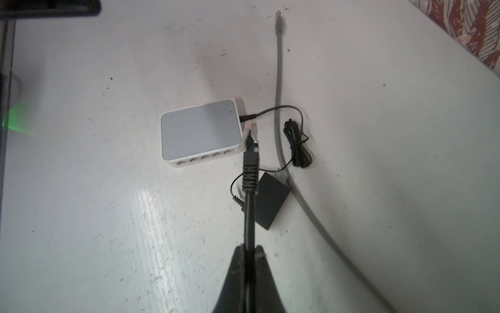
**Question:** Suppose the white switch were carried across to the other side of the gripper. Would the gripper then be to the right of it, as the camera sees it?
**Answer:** no

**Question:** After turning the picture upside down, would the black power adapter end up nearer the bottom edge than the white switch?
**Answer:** no

